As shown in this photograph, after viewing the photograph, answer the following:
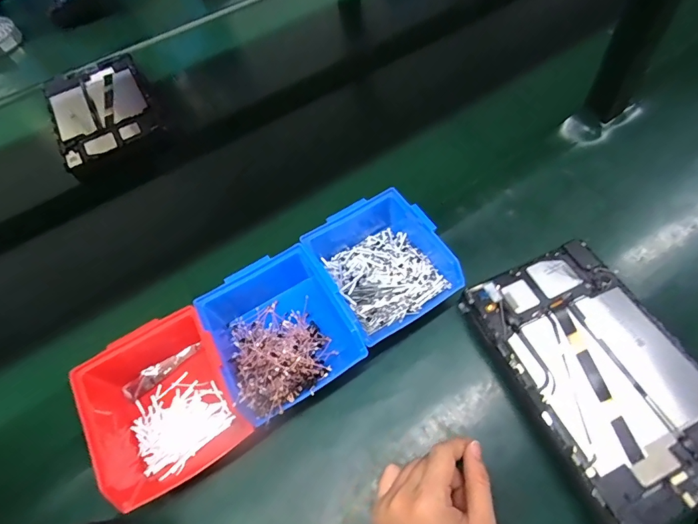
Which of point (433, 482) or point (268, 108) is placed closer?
point (433, 482)

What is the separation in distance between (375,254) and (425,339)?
0.361ft

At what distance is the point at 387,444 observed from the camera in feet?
1.238

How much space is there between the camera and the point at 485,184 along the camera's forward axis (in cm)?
50.9

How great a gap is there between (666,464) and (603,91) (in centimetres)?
88.0

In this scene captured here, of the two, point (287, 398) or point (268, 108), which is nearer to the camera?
point (287, 398)

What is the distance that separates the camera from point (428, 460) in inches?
12.58

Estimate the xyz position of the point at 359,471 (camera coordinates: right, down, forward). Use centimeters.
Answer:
(1.1, 19.6, 37.3)

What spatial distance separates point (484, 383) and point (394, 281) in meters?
0.140

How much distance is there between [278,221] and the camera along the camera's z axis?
66.4 centimetres

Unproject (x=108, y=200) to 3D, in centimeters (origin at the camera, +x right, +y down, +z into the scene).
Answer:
(-34.6, -8.8, 61.4)

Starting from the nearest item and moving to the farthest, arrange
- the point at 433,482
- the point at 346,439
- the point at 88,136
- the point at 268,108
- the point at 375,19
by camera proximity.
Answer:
1. the point at 433,482
2. the point at 346,439
3. the point at 88,136
4. the point at 268,108
5. the point at 375,19

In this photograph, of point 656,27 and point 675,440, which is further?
point 656,27

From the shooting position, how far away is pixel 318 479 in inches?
14.90

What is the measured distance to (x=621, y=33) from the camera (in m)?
0.692

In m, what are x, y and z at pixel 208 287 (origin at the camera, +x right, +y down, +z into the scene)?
(-0.224, 0.041, 0.666)

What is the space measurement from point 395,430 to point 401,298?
131mm

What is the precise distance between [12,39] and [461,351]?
1012mm

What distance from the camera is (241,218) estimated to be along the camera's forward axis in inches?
25.87

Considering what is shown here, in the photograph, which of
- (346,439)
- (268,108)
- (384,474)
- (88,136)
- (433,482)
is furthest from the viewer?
(268,108)

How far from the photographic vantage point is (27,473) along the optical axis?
17.15 inches

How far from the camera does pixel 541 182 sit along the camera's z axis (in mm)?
507

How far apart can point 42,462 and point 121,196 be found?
35.0cm
